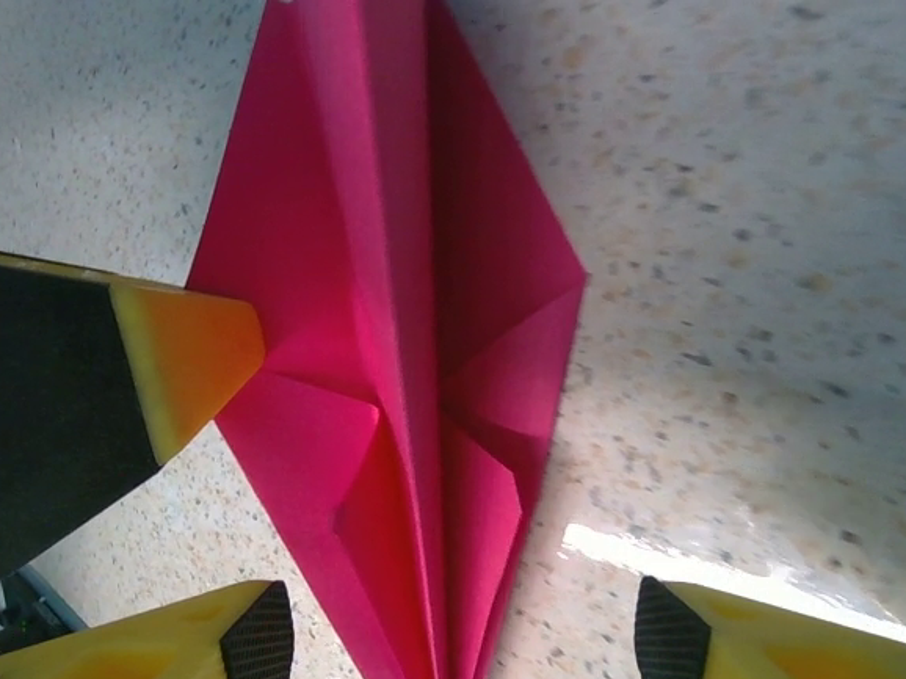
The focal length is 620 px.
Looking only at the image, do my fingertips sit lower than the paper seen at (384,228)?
yes
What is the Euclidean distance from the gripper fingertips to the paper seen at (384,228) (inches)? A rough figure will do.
3 inches
